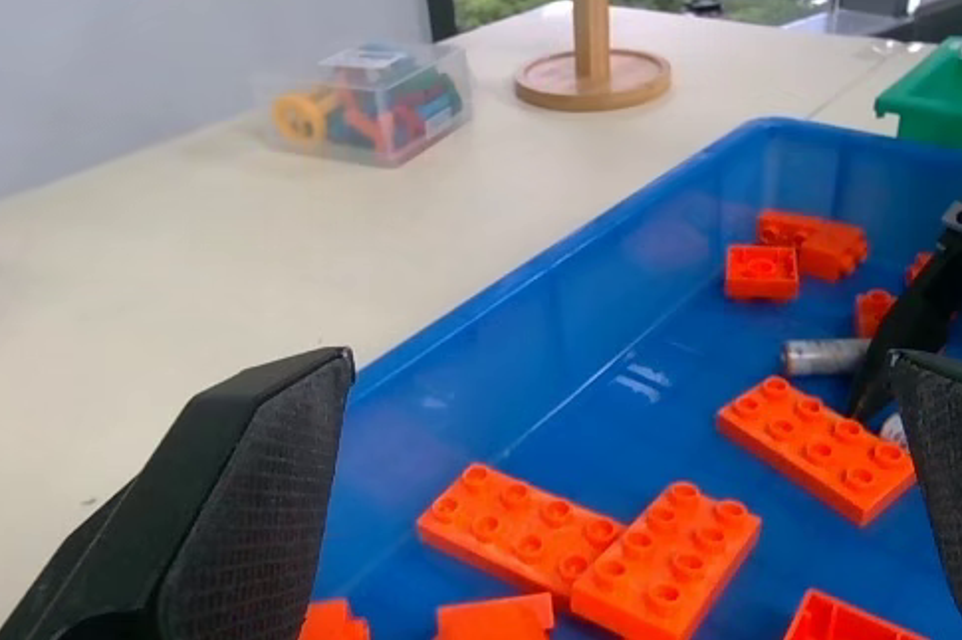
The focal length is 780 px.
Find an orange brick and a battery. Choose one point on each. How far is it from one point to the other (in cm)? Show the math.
Orange brick: pixel (649, 589), depth ≈ 20.0 cm
Battery: pixel (830, 355), depth ≈ 29.5 cm
Gap across the image ≈ 9.8 cm
Depth gap = 29.5 - 20.0 = 9.5 cm
Total distance = √(gap across the image² + depth gap²) = √(9.8² + 9.5²) = 13.6 cm
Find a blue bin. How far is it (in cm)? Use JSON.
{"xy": [582, 375], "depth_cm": 30.2}
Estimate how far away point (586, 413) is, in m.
0.292
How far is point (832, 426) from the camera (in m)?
0.263
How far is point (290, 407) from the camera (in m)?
0.081
